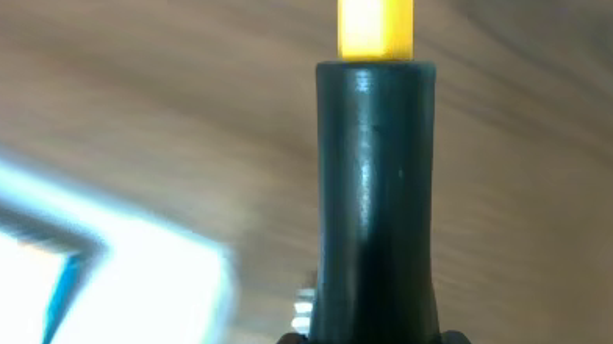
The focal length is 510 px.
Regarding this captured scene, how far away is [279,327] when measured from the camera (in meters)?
0.309

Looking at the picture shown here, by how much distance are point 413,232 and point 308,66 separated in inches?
9.57

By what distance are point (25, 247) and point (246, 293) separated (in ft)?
0.424

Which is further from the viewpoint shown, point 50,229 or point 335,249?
point 50,229

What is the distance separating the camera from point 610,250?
30.8 centimetres

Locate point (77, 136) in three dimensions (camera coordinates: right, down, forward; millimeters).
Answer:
(-132, -20, 312)

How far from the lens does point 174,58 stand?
0.312m

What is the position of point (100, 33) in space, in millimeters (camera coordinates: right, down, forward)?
(-119, -81, 313)

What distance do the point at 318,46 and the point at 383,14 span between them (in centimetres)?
23.6

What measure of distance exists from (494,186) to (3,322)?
0.303 meters

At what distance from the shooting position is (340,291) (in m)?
0.082

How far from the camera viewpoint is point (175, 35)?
312 millimetres

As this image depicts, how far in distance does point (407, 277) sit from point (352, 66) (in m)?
0.034

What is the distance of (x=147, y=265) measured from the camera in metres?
0.311

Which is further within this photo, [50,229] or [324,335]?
[50,229]

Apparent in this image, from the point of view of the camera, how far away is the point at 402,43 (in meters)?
0.083

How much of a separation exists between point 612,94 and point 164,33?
282mm

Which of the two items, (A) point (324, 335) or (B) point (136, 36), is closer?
(A) point (324, 335)

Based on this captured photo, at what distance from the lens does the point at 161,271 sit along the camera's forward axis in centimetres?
31.0

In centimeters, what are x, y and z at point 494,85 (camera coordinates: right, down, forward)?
(11.9, -5.5, 31.0)

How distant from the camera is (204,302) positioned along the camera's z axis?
310mm
